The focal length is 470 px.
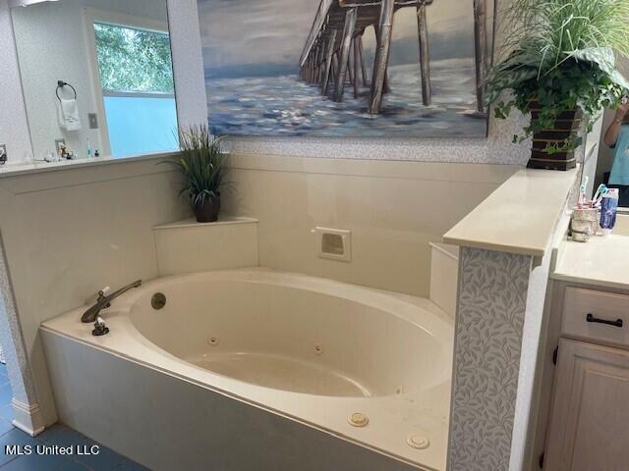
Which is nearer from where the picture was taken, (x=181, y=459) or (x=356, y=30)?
(x=181, y=459)

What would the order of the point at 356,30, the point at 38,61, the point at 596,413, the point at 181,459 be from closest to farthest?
the point at 596,413, the point at 181,459, the point at 356,30, the point at 38,61

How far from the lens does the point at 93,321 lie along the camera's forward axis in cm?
204

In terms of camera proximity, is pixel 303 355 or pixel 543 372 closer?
pixel 543 372

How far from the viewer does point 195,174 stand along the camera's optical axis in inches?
102

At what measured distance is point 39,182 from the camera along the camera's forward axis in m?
2.00

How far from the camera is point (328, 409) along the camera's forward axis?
1388 millimetres

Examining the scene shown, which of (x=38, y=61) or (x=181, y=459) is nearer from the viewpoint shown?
(x=181, y=459)

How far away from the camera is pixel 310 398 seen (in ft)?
4.74

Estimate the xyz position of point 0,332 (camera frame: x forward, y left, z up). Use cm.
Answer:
(204, 136, -42)

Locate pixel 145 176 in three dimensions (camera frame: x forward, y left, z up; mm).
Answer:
(2488, 891, 314)

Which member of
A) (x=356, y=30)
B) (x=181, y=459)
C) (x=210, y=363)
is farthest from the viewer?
(x=210, y=363)

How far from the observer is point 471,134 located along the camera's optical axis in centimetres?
193

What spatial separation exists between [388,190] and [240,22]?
3.81 feet

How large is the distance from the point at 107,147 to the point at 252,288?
1840 mm

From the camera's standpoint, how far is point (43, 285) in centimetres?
204

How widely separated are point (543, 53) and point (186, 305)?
6.42ft

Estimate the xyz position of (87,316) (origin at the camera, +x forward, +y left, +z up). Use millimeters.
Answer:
(2041, 983, -352)

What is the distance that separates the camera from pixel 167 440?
5.64 feet

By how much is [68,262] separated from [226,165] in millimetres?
964

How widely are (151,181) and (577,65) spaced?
6.60 feet

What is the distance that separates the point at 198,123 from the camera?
2.76m

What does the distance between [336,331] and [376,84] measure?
1.15 meters
